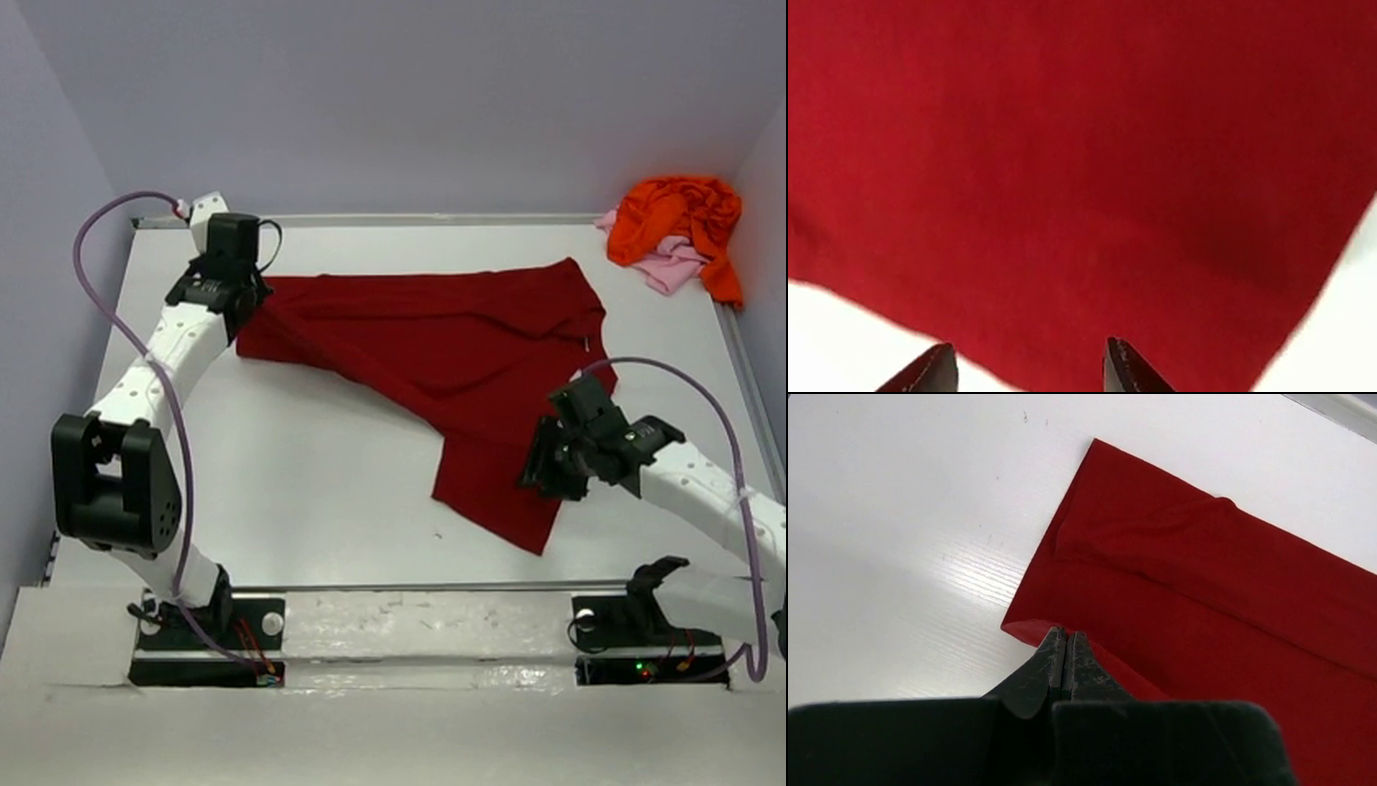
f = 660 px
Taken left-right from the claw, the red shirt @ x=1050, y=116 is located 0.5 cm right.
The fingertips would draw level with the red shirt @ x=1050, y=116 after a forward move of 6.2 cm.
